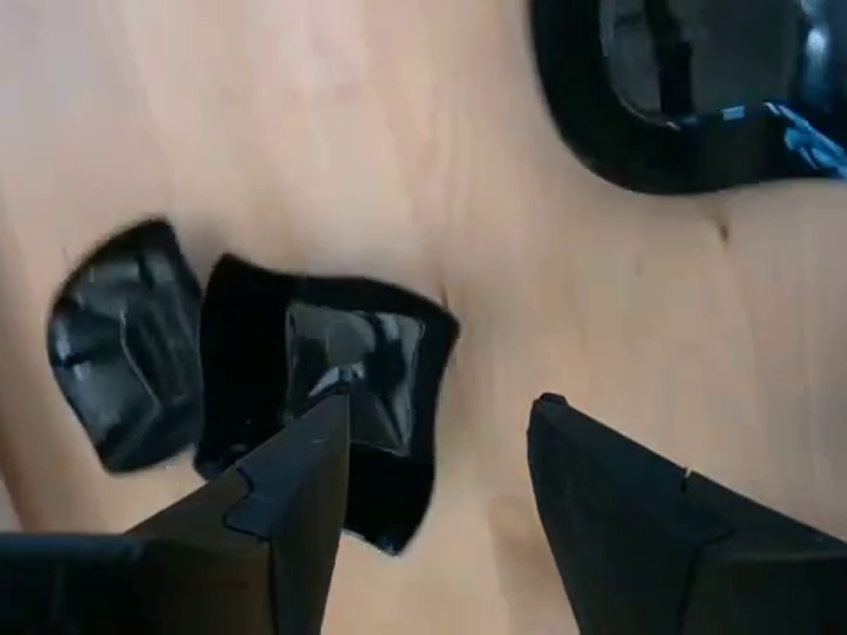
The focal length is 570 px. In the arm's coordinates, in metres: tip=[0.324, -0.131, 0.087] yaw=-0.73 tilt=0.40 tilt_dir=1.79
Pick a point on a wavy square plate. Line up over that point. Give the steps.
Wavy square plate: pixel (320, 353)
Spot straight below the gripper: (484, 352)
Gap right in the image ≈ -0.056 m
Gap up in the image ≈ -0.002 m
Image right, in the arm's axes = (cos(yaw), sin(yaw)) = (cos(-0.73), sin(-0.73)) = (0.745, -0.667)
Image up, in the arm's axes = (-sin(yaw), cos(yaw)) = (0.667, 0.745)
Move = gap right × image right + gap up × image up = -0.056 × (0.745, -0.667) + (-0.002) × (0.667, 0.745) = (-0.043, 0.036) m
New position = tip + move = (0.324, -0.131) + (-0.043, 0.036) = (0.281, -0.095) m
Length of the move = √((-0.043)² + 0.036²) = 0.056 m
Lined up already (within 0.02 m)? 0.056 ≥ 0.02, so no
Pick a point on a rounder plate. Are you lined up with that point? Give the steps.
Rounder plate: pixel (117, 360)
Spot straight below the gripper: (484, 352)
Gap right in the image ≈ -0.134 m
Gap up in the image ≈ -0.007 m
Image right, in the arm's axes = (cos(yaw), sin(yaw)) = (cos(-0.73), sin(-0.73)) = (0.745, -0.667)
Image up, in the arm's axes = (-sin(yaw), cos(yaw)) = (0.667, 0.745)
Move = gap right × image right + gap up × image up = -0.134 × (0.745, -0.667) + (-0.007) × (0.667, 0.745) = (-0.104, 0.084) m
New position = tip + move = (0.324, -0.131) + (-0.104, 0.084) = (0.220, -0.047) m
Length of the move = √((-0.104)² + 0.084²) = 0.134 m
Lined up (within 0.02 m)? 0.134 ≥ 0.02, so no
